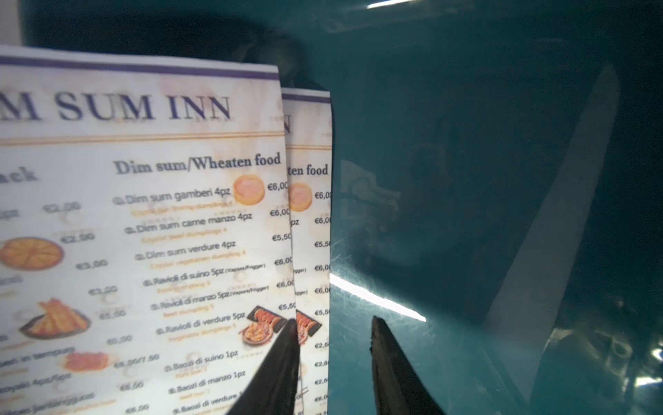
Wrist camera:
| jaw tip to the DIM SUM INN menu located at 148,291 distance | 7.6 centimeters |
